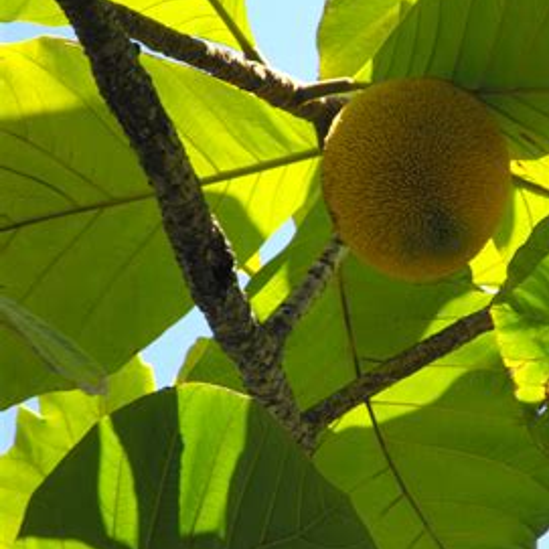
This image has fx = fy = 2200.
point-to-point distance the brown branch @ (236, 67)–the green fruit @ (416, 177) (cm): 14
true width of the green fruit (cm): 11
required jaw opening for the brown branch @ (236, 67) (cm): 2
